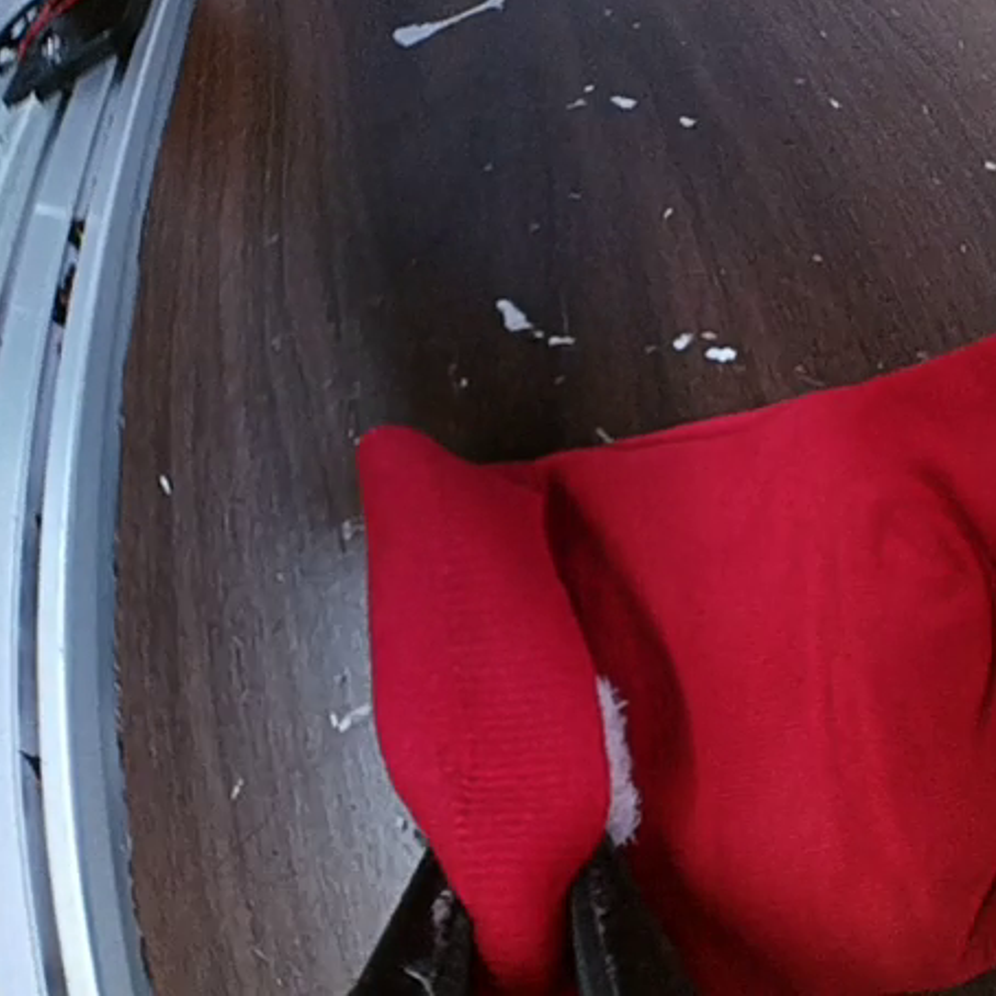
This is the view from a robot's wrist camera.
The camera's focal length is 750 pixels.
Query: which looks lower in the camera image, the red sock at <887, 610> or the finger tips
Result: The finger tips are lower in the camera image.
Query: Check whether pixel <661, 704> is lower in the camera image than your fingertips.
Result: No.
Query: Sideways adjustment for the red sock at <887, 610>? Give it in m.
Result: My estimate is 0.048 metres right.
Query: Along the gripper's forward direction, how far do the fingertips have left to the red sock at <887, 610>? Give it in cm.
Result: Looks like 1.0 centimetres.
